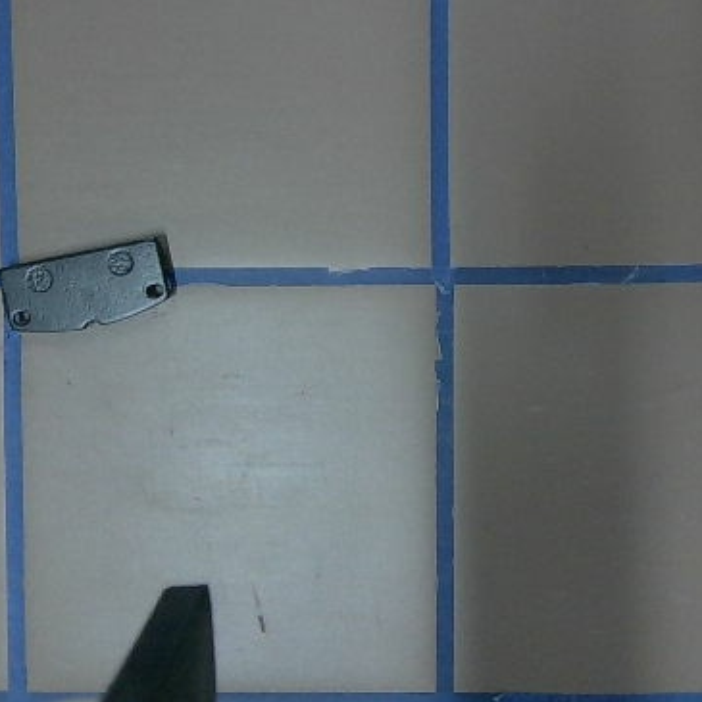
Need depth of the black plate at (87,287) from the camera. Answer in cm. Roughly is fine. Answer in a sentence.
The camera sees the black plate at (87,287) at a depth of 48 centimetres.

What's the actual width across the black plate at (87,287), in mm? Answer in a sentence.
The black plate at (87,287) has a width of 40 millimetres.

